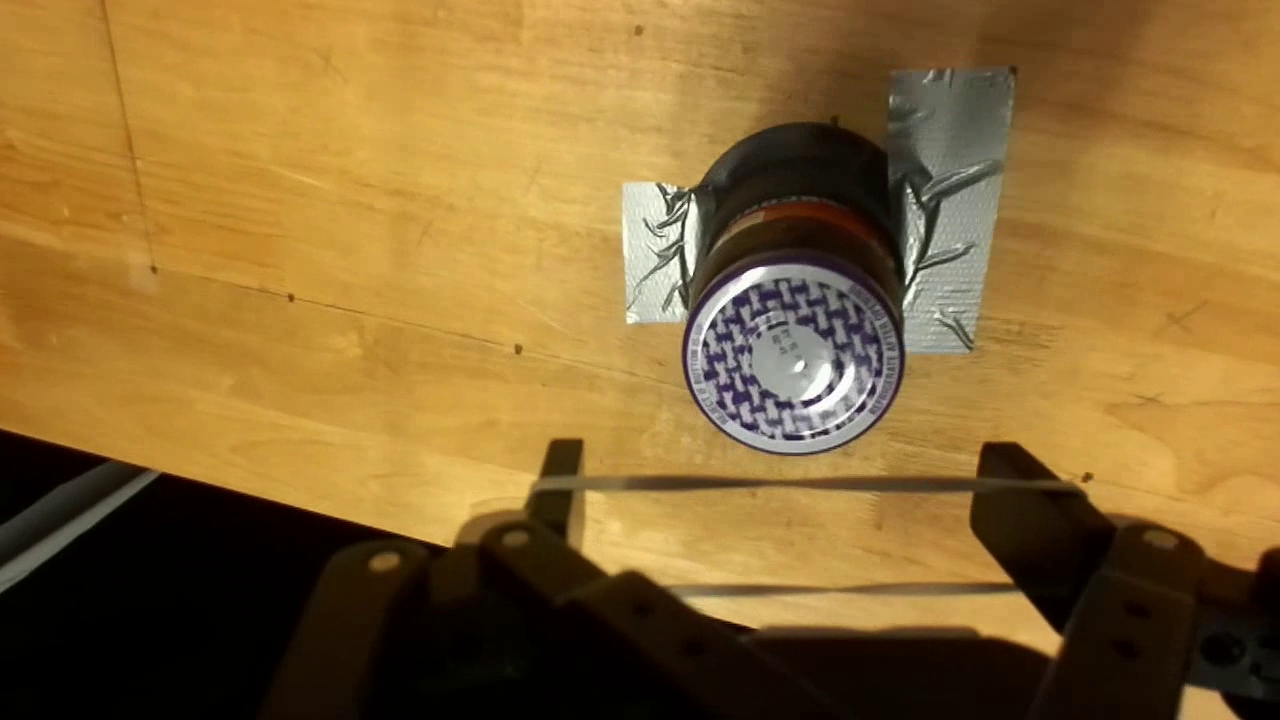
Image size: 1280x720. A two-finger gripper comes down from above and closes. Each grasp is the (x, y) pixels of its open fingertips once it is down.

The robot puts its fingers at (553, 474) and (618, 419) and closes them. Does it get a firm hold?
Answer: No

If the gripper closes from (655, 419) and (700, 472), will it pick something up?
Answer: No

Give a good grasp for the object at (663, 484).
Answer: [[581, 476], [718, 487]]

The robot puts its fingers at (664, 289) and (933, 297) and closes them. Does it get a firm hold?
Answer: Yes

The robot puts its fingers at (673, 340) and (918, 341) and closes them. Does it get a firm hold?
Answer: Yes

